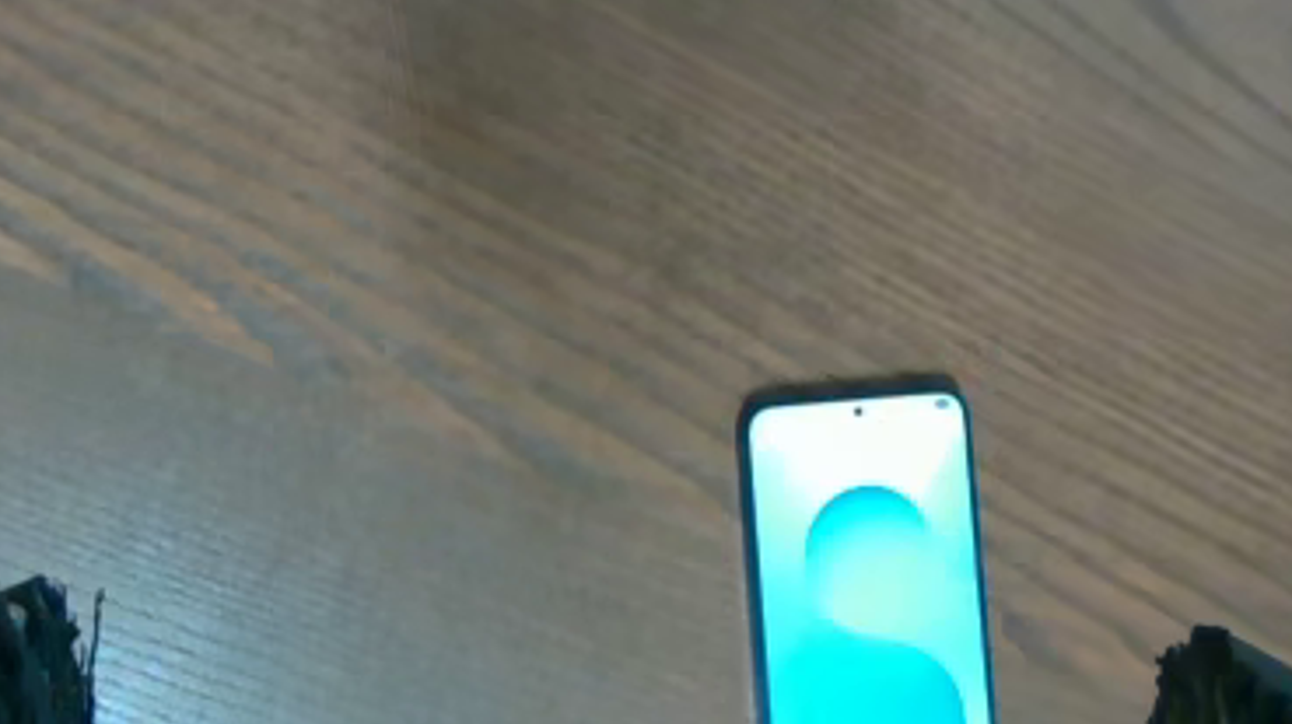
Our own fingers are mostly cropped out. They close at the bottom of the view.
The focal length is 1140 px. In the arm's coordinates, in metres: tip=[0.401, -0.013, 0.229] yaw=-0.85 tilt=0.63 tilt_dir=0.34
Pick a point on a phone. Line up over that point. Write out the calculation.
Phone: pixel (863, 505)
Spot straight below the gripper: (388, 514)
Offset right in the image ≈ 0.142 m
Offset up in the image ≈ 0.003 m
Image right, in the arm's axes = (cos(yaw), sin(yaw)) = (cos(-0.85), sin(-0.85)) = (0.660, -0.751)
Image up, in the arm's axes = (-sin(yaw), cos(yaw)) = (0.751, 0.660)
Move = offset right × image right + offset up × image up = 0.142 × (0.660, -0.751) + 0.003 × (0.751, 0.660) = (0.096, -0.105) m
Target = tip + move = (0.401, -0.013) + (0.096, -0.105) = (0.497, -0.118) m
Distance to move = √(0.096² + (-0.105)²) = 0.142 m
Lined up to begin with (within 0.02 m)? 0.142 ≥ 0.02, so no
